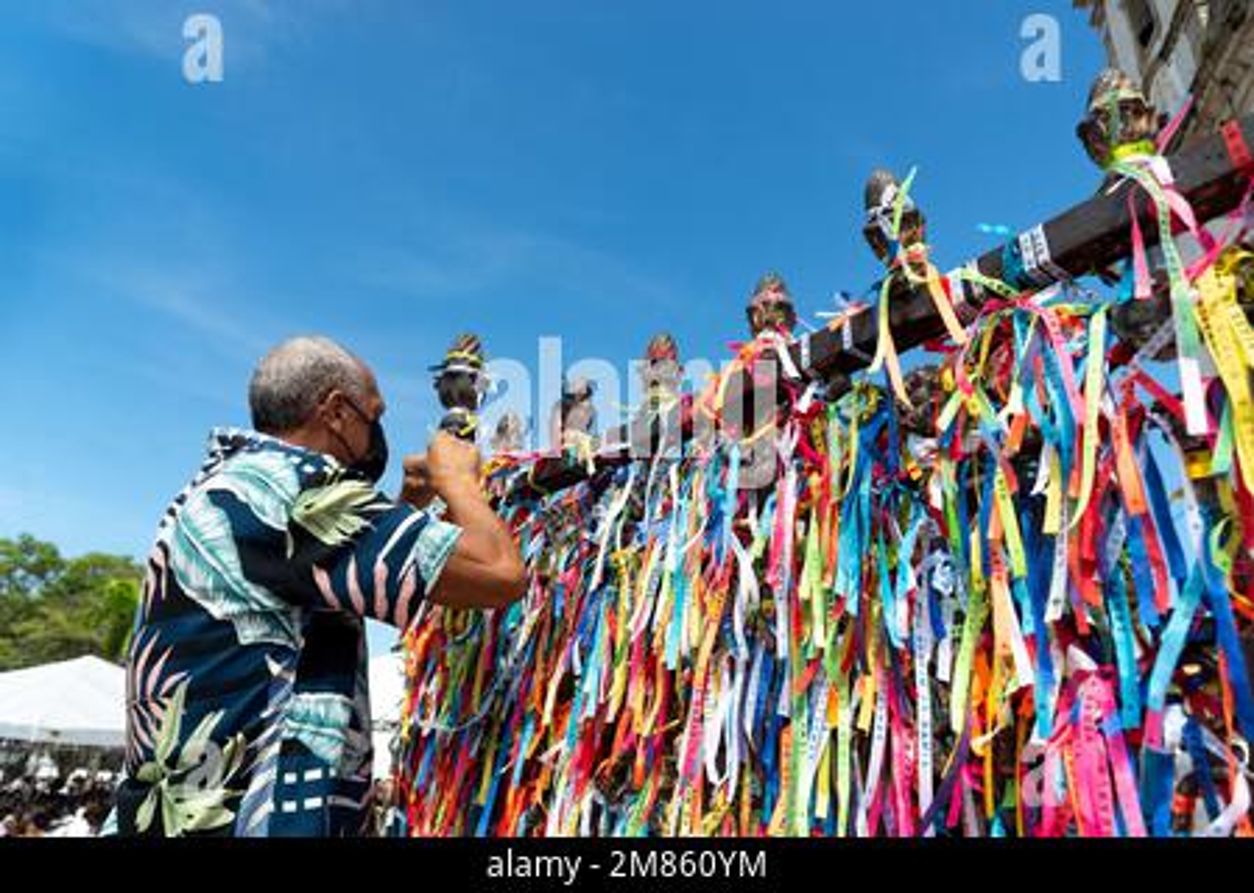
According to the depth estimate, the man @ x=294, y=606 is 1.72 m from the camera.
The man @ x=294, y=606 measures 0.54 m across.
